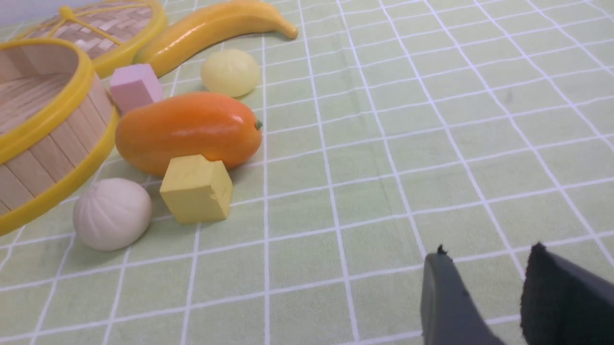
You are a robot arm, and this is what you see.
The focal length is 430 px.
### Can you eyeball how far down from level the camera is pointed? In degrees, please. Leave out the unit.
43

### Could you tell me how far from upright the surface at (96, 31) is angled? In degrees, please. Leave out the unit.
84

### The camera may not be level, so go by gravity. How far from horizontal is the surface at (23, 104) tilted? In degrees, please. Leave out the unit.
3

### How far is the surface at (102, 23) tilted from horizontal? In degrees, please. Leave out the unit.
10

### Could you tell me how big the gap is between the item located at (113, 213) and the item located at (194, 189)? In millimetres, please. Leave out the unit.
16

